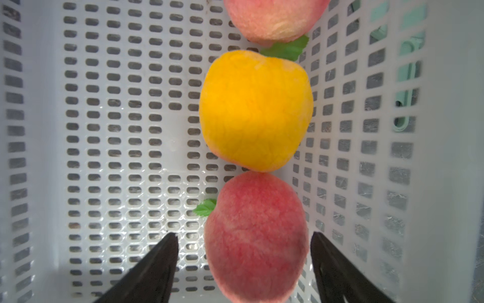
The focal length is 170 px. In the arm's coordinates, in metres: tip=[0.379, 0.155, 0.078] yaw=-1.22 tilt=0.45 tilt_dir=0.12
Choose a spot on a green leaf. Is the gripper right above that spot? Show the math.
Green leaf: pixel (204, 209)
Spot straight below the gripper: (244, 244)
Gap right in the picture ≈ -0.028 m
Gap up in the picture ≈ 0.001 m
Picture right, in the arm's axes = (cos(yaw), sin(yaw)) = (cos(-1.22), sin(-1.22)) = (0.344, -0.939)
Picture up, in the arm's axes = (-sin(yaw), cos(yaw)) = (0.939, 0.344)
Move = gap right * picture right + gap up * picture up = -0.028 * (0.344, -0.939) + 0.001 * (0.939, 0.344) = (-0.009, 0.027) m
Goal = tip + move = (0.379, 0.155) + (-0.009, 0.027) = (0.370, 0.182) m
Distance to move = sqrt((-0.009)^2 + 0.027^2) = 0.028 m
Lined up (within 0.02 m)? 0.028 >= 0.02, so no
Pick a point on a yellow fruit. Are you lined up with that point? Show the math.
Yellow fruit: pixel (256, 97)
Spot straight below the gripper: (244, 244)
Gap right in the picture ≈ 0.005 m
Gap up in the picture ≈ 0.074 m
Picture right, in the arm's axes = (cos(yaw), sin(yaw)) = (cos(-1.22), sin(-1.22)) = (0.344, -0.939)
Picture up, in the arm's axes = (-sin(yaw), cos(yaw)) = (0.939, 0.344)
Move = gap right * picture right + gap up * picture up = 0.005 * (0.344, -0.939) + 0.074 * (0.939, 0.344) = (0.071, 0.021) m
Goal = tip + move = (0.379, 0.155) + (0.071, 0.021) = (0.450, 0.176) m
Distance to move = sqrt(0.071^2 + 0.021^2) = 0.074 m
Lined up (within 0.02 m)? 0.074 >= 0.02, so no
